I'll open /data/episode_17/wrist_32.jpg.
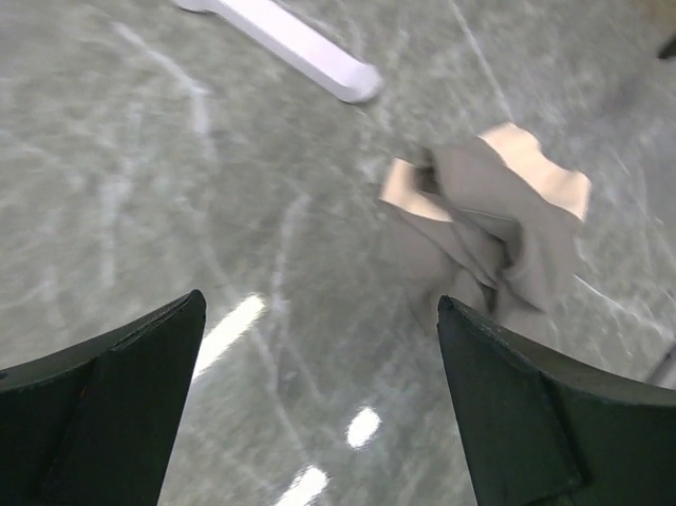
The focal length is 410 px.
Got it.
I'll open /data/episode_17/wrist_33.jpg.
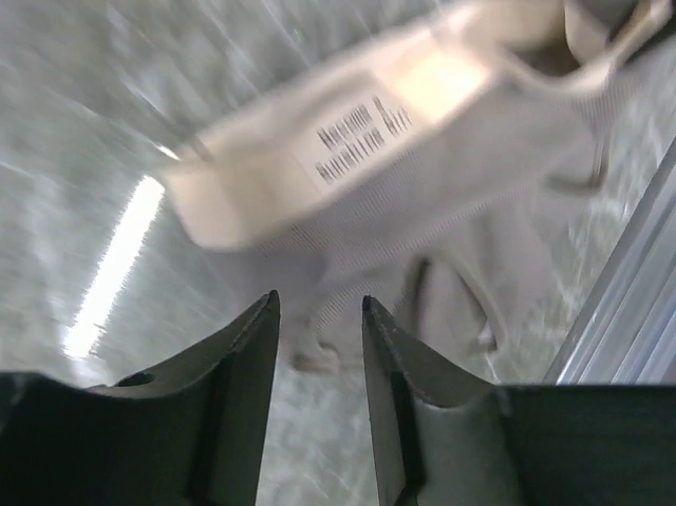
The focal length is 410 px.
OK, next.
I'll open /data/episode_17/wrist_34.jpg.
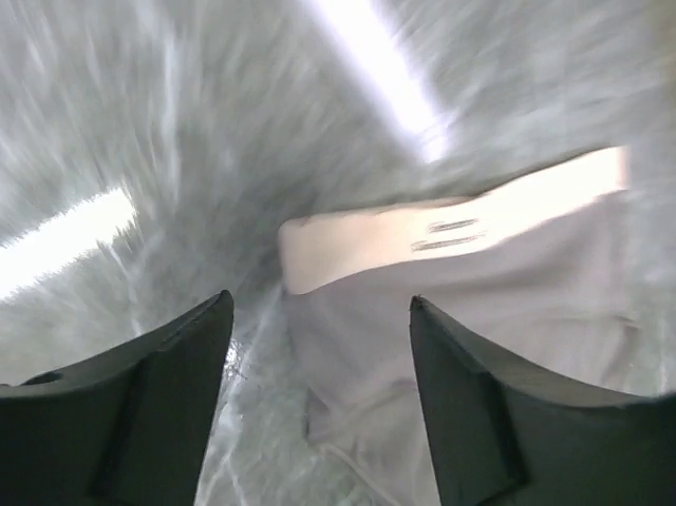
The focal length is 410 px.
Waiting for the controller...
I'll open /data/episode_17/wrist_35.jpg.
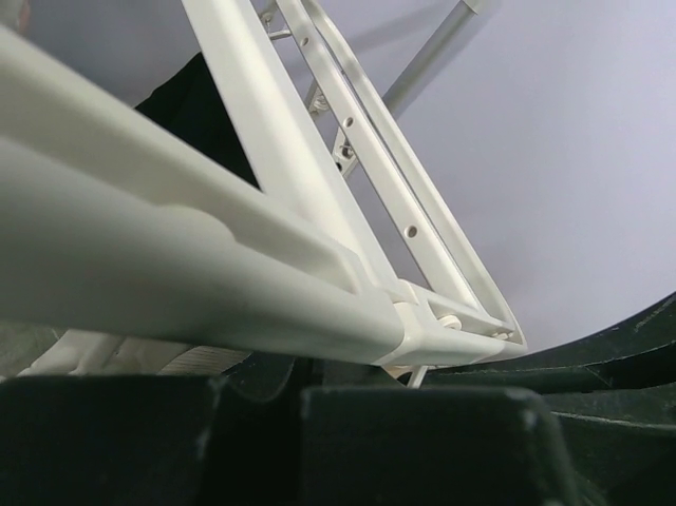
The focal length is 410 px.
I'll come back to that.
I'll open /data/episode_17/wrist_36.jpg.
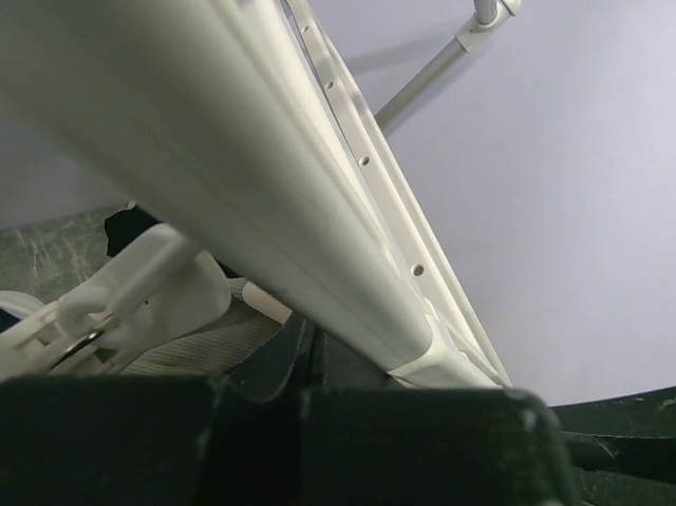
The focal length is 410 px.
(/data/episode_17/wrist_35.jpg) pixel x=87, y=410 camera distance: 0.03 meters
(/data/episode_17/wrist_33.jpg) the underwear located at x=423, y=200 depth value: 0.23 meters
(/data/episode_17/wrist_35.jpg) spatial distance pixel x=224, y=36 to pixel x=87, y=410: 0.11 meters
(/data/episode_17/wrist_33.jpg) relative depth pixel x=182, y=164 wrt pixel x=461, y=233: -0.05 meters
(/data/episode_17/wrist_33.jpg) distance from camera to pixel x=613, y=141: 0.26 meters
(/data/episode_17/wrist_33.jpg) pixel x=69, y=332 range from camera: 0.19 meters
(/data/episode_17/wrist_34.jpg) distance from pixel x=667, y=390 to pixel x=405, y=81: 0.38 meters
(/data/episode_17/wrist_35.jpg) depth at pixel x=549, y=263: 0.52 meters
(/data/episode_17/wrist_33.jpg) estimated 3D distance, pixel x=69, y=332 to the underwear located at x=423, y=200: 0.19 meters
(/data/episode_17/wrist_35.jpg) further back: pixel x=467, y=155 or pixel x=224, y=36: pixel x=467, y=155
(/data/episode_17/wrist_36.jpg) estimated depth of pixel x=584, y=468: 0.12 meters
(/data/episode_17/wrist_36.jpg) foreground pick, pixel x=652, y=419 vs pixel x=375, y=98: pixel x=652, y=419
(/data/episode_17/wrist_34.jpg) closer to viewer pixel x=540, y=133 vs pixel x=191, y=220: pixel x=191, y=220
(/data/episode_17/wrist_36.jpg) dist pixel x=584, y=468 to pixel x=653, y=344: 0.47 meters
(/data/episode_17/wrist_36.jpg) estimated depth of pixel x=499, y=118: 0.48 meters
